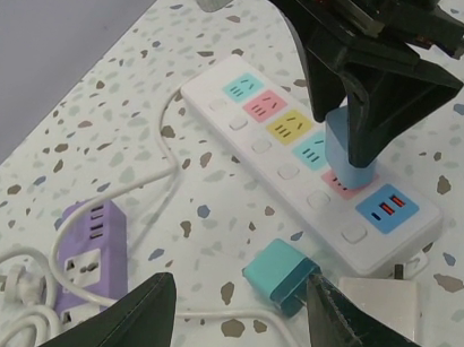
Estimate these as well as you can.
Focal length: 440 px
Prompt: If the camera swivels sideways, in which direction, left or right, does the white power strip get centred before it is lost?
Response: right

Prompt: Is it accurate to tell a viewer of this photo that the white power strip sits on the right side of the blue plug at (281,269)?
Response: yes

